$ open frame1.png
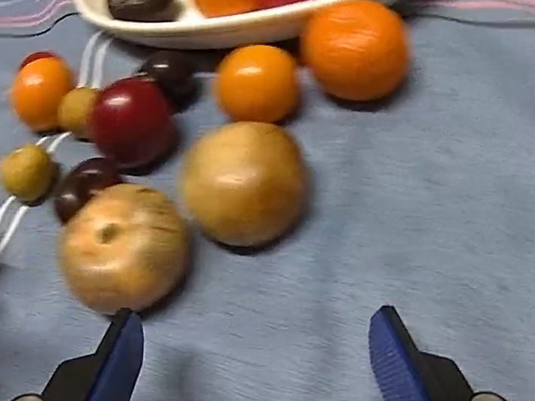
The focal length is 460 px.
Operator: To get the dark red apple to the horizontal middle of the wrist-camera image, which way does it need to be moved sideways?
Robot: right
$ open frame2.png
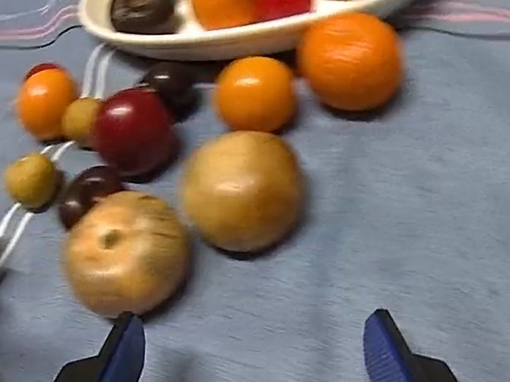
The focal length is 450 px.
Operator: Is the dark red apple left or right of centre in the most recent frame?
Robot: left
